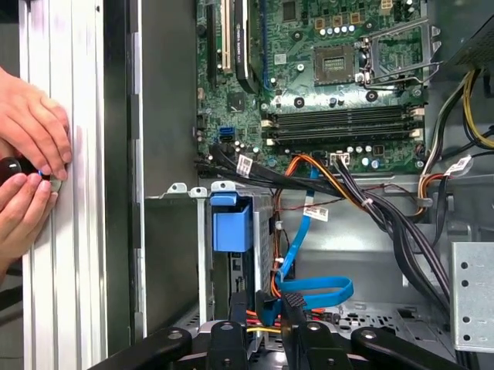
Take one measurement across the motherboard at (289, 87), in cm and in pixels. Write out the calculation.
True span ≈ 24.9 cm
Edge pixels: (197, 87), (424, 87)
Span in pixels = 424 - 197 = 227 px
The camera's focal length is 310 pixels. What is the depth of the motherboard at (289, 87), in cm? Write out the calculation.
Distance from the camera = focal length * true span / span in pixels = 310 * 24.9 / 227 = 34.0 cm
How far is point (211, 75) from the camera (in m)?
0.359
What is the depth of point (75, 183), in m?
0.434
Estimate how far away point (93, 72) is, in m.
0.430
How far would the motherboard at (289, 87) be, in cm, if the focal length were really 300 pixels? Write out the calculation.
Distance from the camera = focal length * true span / span in pixels = 300 * 24.9 / 227 = 32.9 cm
